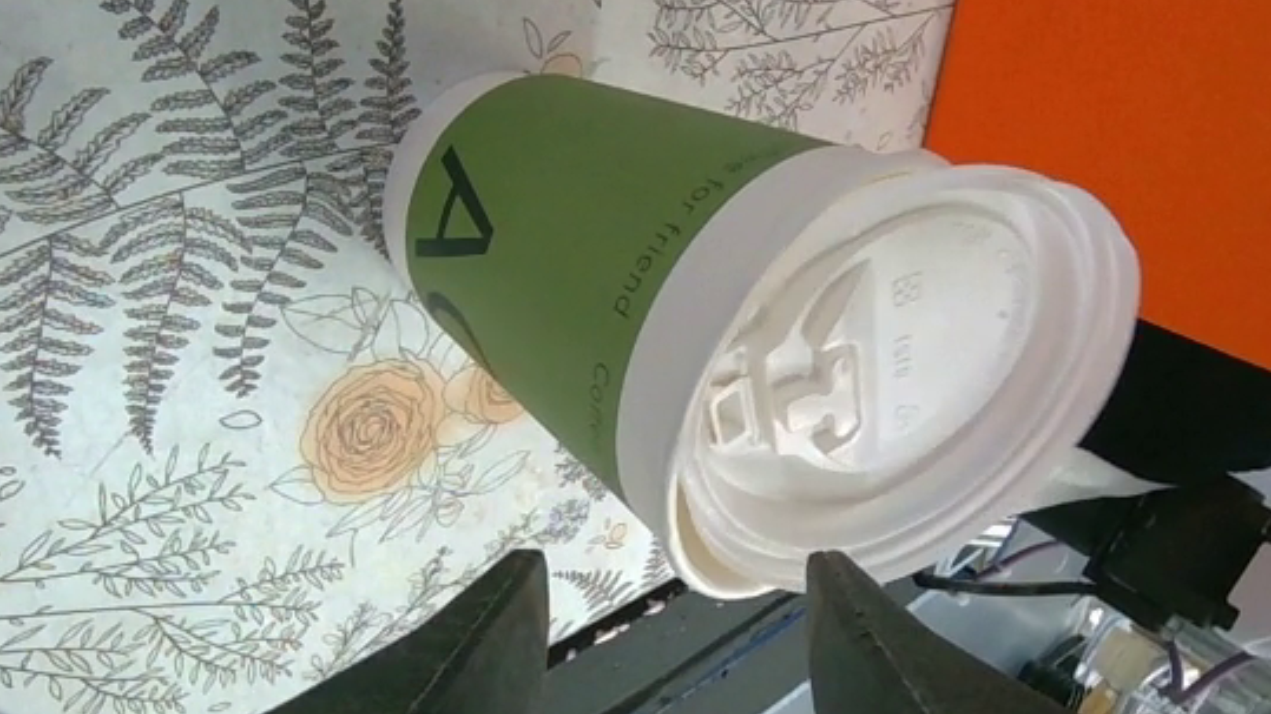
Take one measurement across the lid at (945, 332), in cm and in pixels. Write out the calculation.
Physical size: about 9.5 cm
Opposite edges: (717, 588), (1074, 189)
Size in the image = sqrt((1074 - 717)^2 + (588 - 189)^2) = 535 px
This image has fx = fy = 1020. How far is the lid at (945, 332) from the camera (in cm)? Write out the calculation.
Depth = focal length * physical size / size in the image = 1020 * 9.5 / 535 = 18.1 cm
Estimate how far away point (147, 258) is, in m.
0.196
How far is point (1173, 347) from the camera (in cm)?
45.7
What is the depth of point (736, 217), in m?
0.161
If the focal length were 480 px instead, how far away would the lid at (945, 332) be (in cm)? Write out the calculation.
Depth = focal length * physical size / size in the image = 480 * 9.5 / 535 = 8.5 cm
